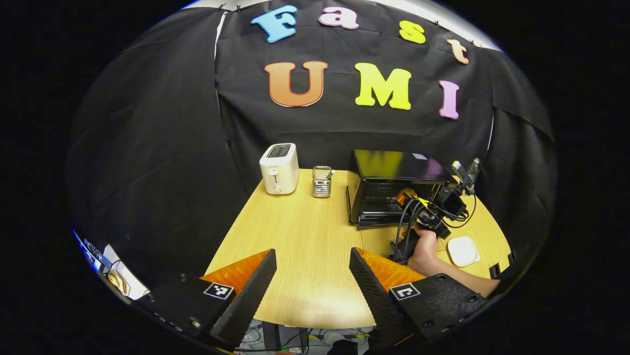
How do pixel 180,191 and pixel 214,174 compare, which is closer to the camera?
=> pixel 180,191
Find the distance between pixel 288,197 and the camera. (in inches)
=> 23.6
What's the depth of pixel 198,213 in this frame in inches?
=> 25.0
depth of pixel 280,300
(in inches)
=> 10.2
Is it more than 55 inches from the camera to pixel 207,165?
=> nope
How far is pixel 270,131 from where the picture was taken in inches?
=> 30.2
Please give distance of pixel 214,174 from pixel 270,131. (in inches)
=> 14.5
